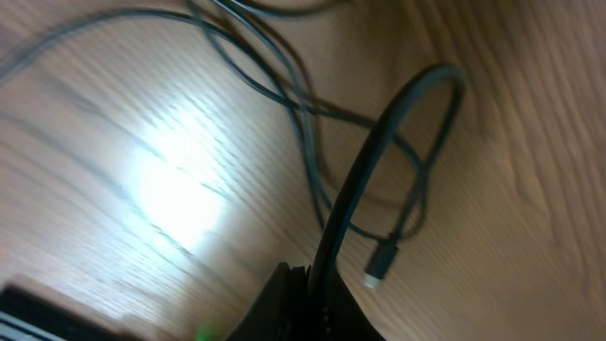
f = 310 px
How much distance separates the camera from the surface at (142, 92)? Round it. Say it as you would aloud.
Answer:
twenty centimetres
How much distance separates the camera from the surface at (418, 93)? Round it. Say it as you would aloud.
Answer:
twenty-two centimetres
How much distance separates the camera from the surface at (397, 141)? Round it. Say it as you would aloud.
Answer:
twenty-four centimetres
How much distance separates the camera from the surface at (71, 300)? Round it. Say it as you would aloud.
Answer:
twenty-eight centimetres
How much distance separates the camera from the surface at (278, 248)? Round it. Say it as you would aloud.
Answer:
twenty-seven centimetres
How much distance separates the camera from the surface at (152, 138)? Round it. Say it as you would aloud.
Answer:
twenty-two centimetres
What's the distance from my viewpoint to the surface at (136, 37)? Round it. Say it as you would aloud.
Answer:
nineteen centimetres
